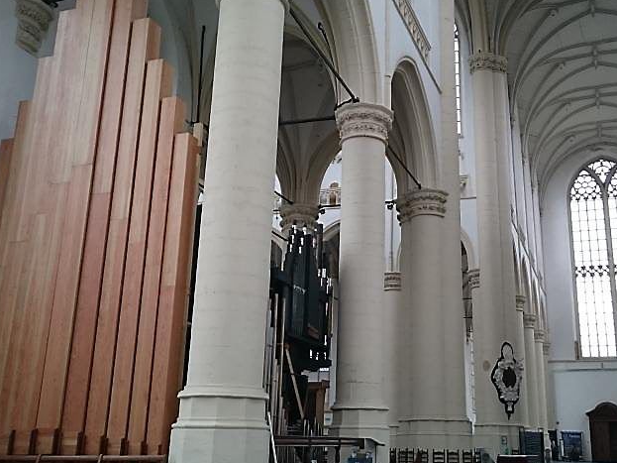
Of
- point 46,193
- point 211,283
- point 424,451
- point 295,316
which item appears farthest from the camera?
point 424,451

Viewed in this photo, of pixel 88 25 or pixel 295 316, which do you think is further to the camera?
pixel 295 316

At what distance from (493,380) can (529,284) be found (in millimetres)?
12903

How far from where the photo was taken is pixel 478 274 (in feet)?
62.3

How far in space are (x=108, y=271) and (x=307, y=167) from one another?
10.5m

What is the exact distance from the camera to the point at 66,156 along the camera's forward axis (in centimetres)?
795

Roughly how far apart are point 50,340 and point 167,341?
50.7 inches

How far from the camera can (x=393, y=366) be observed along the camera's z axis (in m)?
14.8

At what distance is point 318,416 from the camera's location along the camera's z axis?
21.7 meters

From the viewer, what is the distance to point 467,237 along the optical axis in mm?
20143

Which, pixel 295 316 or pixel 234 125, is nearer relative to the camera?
pixel 234 125

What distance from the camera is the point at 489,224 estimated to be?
745 inches

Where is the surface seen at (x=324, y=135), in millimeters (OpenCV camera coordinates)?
(385, -2324, 17544)

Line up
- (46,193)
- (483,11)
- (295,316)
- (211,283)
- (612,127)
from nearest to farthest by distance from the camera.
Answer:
1. (211,283)
2. (46,193)
3. (295,316)
4. (483,11)
5. (612,127)

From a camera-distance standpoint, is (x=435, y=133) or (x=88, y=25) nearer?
(x=88, y=25)

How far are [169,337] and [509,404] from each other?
9332 mm

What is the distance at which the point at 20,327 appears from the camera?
7.45 meters

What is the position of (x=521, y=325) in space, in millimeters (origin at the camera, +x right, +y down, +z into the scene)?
(6701, 2958, 22830)

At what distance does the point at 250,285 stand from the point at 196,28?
7873mm

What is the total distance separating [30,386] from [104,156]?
8.07 ft

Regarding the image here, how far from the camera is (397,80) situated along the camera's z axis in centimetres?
1315

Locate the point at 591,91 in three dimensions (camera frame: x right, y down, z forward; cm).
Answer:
(1182, -583, 3003)

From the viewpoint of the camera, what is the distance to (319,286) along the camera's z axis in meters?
11.0
